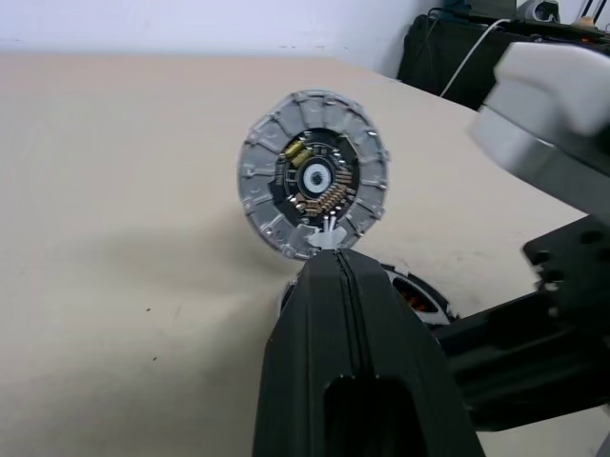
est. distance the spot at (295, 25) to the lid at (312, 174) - 75.0 cm.
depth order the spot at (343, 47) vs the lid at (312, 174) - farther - The spot at (343, 47).
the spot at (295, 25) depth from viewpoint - 78.6 cm.
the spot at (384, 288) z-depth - 7.3 cm.
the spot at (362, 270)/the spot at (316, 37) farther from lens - The spot at (316, 37).
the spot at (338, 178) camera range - 16.0 cm.
